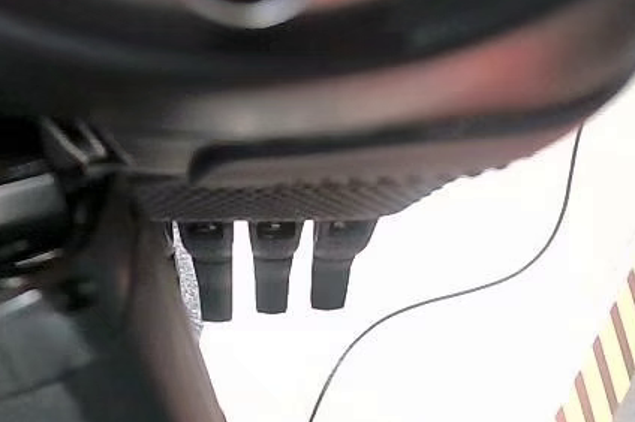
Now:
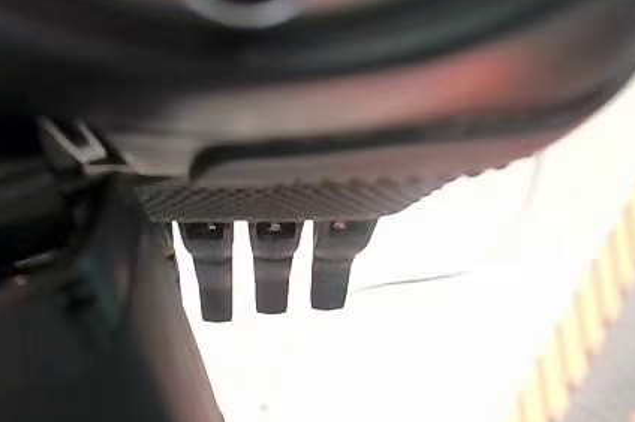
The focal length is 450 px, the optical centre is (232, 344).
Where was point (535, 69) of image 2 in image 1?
on the gripper
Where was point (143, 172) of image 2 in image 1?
on the gripper
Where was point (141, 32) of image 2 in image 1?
on the gripper
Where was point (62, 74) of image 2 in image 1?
on the gripper
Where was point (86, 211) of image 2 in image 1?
on the gripper
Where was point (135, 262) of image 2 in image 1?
on the gripper
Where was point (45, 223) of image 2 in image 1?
on the gripper
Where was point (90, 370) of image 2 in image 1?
on the gripper
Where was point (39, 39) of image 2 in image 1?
on the gripper
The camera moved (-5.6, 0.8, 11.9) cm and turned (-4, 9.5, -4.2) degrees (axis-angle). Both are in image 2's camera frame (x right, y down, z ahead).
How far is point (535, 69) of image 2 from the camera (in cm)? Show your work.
Match in image 1: it moves with the camera, so can't triangulate
Estimated depth ≈ 4.7 cm
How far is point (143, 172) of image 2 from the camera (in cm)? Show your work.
Match in image 1: it moves with the camera, so can't triangulate
Estimated depth ≈ 5.9 cm
